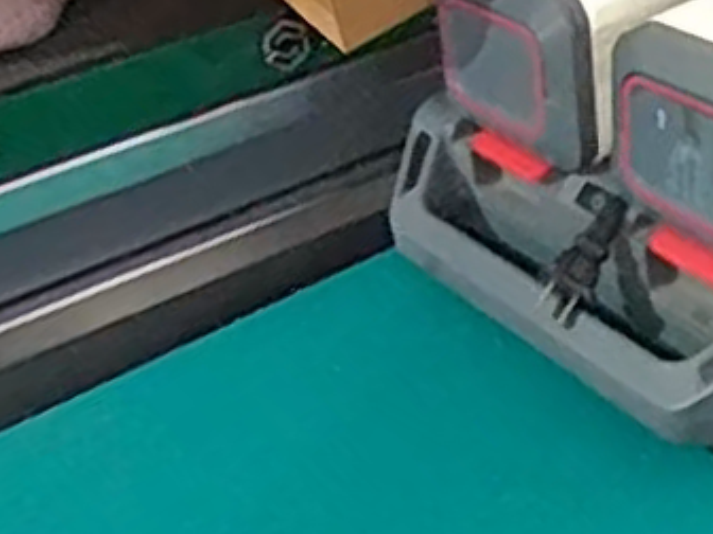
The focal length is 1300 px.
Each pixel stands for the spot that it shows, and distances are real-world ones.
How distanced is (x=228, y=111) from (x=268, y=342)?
0.467 feet

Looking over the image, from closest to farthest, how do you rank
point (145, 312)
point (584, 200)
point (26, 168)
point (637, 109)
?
point (637, 109) < point (584, 200) < point (26, 168) < point (145, 312)

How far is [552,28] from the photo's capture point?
0.589 m

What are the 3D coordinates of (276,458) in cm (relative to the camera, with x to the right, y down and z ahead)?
(-3.9, 9.7, 67.7)

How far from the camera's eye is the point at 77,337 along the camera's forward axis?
0.755m

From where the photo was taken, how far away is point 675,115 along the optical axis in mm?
535

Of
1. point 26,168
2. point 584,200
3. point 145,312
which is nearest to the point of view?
point 584,200

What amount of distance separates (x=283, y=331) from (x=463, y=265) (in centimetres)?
10.0

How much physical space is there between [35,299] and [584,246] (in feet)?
1.026

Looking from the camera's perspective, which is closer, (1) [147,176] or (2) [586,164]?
(2) [586,164]

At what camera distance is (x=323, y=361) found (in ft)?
2.207

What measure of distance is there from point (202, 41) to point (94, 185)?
3.80 inches

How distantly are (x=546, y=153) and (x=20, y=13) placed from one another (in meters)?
0.285

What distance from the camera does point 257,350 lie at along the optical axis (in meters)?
0.671

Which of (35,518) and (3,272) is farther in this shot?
(3,272)

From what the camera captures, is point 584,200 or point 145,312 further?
point 145,312

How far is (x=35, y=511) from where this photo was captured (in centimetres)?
64.6

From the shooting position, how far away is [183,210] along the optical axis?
29.82 inches

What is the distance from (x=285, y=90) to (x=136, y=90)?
0.092 m

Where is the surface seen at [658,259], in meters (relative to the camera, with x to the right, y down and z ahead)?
(0.138, -0.003, 0.585)

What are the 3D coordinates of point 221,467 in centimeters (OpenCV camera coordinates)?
(-6.6, 10.0, 67.1)

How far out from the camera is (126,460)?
657 millimetres

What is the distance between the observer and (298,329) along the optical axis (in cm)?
67.4
